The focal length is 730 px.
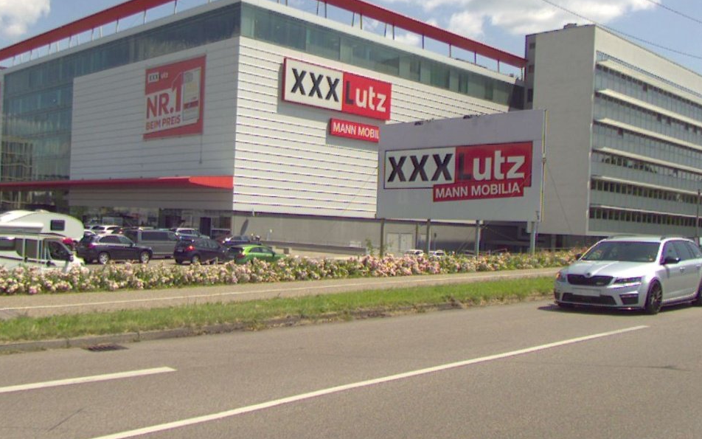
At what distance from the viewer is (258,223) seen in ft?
248

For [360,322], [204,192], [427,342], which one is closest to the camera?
[427,342]

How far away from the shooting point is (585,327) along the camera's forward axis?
462 inches

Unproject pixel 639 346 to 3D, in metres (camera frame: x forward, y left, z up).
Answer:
(10.01, -3.62, -1.56)

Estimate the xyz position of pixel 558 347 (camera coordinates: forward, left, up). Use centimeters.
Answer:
(976, -257, -155)

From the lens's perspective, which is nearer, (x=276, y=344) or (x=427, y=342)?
(x=276, y=344)

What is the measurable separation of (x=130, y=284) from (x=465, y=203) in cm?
1902

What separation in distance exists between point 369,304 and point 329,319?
4.21 feet

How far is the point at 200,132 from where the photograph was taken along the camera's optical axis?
7656 centimetres

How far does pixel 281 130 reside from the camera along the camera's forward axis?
77.6 metres

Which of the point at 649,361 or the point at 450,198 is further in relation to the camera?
the point at 450,198

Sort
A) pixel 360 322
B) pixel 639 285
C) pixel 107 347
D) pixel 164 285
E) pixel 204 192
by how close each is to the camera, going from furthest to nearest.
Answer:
pixel 204 192 → pixel 164 285 → pixel 639 285 → pixel 360 322 → pixel 107 347

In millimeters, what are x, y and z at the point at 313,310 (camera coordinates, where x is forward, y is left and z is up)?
(11979, 632, -1421)

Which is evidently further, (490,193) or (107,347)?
(490,193)

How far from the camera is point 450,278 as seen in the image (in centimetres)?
1979

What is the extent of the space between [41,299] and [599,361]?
9116 mm

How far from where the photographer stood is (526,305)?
49.6 ft

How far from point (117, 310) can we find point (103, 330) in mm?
1260

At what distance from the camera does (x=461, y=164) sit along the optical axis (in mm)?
31932

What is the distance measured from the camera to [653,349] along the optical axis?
9.80 m

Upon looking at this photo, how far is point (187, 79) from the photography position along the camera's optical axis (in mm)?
78157

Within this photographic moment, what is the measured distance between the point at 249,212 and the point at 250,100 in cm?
1092

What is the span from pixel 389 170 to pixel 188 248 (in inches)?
597
